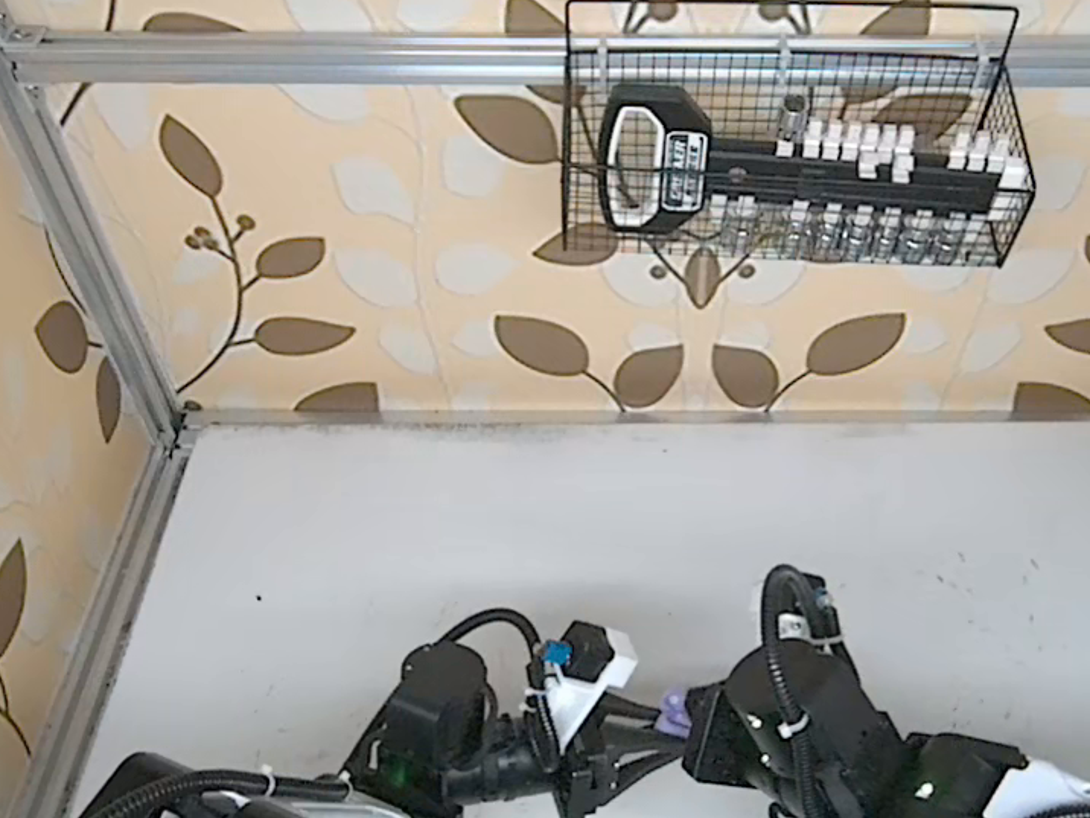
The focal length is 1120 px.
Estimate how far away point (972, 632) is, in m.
1.06
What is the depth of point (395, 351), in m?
1.20
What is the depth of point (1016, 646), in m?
1.04
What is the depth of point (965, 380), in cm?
122.2
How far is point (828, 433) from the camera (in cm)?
121.8
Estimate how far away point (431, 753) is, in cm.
71.6
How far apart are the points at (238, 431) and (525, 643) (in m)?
0.61
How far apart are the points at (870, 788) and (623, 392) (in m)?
0.71
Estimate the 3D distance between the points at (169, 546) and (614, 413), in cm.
49.1
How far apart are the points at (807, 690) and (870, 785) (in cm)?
6.7
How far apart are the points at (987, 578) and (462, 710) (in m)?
0.59
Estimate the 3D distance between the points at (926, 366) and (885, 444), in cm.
9.3
